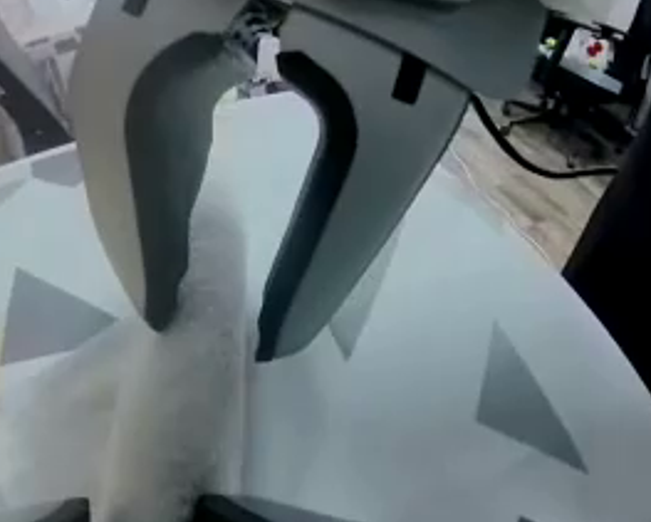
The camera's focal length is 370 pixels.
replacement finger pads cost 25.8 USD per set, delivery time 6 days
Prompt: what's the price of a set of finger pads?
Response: 25.8 USD per set

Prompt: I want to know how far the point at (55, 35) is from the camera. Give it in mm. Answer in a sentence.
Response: The z-distance from the camera to the point at (55, 35) is 923 mm.

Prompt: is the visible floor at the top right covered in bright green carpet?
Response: No, it looks like light wood flooring.

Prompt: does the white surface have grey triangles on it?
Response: yes, several

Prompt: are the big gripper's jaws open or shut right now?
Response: open

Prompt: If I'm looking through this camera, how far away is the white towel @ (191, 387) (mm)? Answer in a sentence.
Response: In this image, the depth of the white towel @ (191, 387) is roughly 112 mm.

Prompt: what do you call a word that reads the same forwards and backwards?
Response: a palindrome

